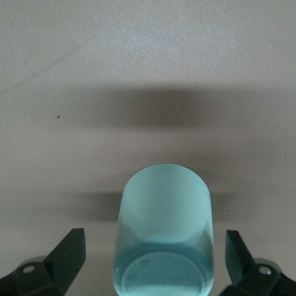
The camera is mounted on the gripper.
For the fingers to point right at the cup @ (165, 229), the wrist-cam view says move up.
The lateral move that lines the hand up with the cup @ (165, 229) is 0.7 centimetres right.
